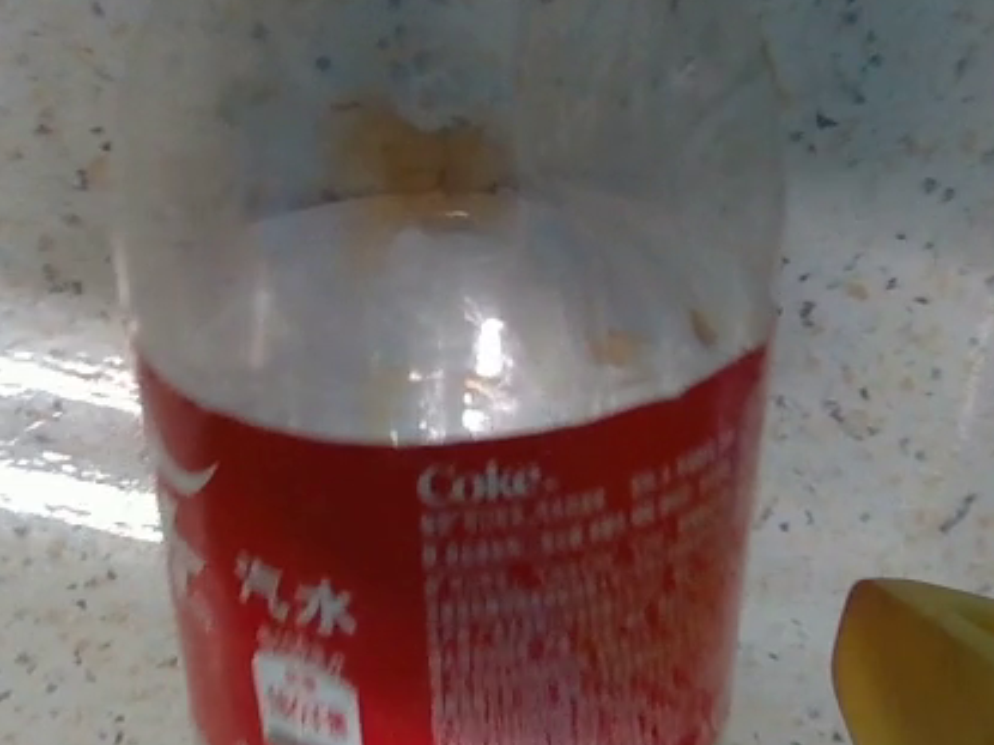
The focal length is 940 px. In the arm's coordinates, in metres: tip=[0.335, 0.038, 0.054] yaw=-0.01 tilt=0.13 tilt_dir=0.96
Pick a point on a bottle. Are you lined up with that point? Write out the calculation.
Bottle: at (434, 135)
Going straight down, the gripper lands at: (395, 630)
Gap right in the image ~ 0.009 m
Gap up in the image ~ 0.041 m
Image right, in the arm's axes = (cos(yaw), sin(yaw)) = (cos(-0.01), sin(-0.01)) = (1.000, -0.010)
Image up, in the arm's axes = (-sin(yaw), cos(yaw)) = (0.010, 1.000)
Move = gap right * image right + gap up * image up = 0.009 * (1.000, -0.010) + 0.041 * (0.010, 1.000) = (0.009, 0.041) m
New position = tip + move = (0.335, 0.038) + (0.009, 0.041) = (0.344, 0.079) m
Distance to move = sqrt(0.009**2 + 0.041**2) = 0.042 m
Lined up (within 0.02 m)? 0.042 >= 0.02, so no
